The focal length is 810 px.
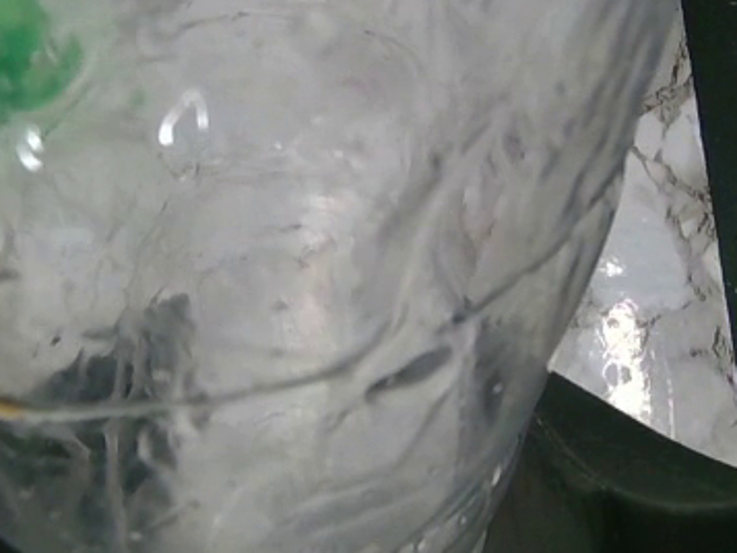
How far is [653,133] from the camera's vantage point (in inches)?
10.39

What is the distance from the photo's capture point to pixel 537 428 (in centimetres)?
9.1

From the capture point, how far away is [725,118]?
0.882 ft

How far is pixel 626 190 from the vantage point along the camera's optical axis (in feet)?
0.839

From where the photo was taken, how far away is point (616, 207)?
0.251 metres

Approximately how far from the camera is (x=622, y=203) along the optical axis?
25.4cm

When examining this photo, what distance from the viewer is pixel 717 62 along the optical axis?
10.95 inches

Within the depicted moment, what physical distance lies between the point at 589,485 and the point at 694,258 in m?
0.191

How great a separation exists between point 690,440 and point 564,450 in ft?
0.516

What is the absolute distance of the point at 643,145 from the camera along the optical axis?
262 mm

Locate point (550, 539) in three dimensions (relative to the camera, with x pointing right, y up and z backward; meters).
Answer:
(0.018, -0.027, -0.084)

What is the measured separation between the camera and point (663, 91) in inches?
10.65

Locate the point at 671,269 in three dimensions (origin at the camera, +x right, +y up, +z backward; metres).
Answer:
(0.091, 0.002, -0.243)

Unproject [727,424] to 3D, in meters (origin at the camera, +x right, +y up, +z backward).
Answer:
(0.098, -0.040, -0.224)
